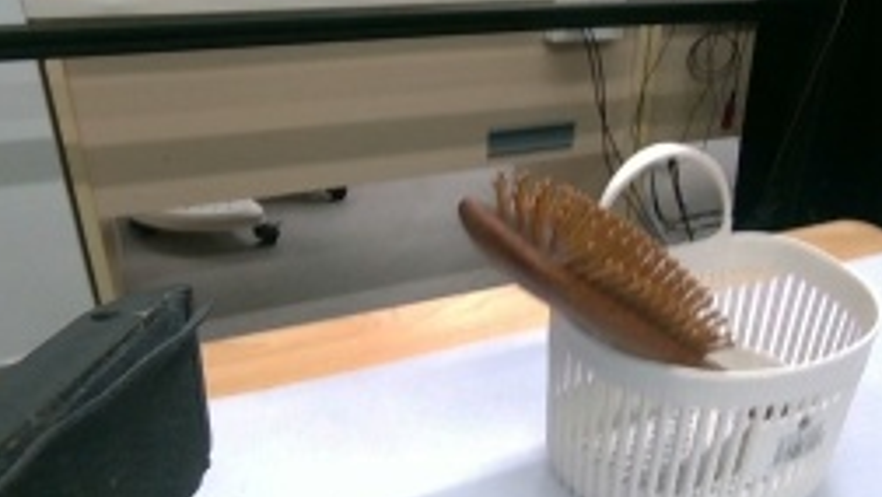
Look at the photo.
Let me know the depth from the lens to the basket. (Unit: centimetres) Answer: 31.7
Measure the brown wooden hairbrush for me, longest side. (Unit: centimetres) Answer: 11.0
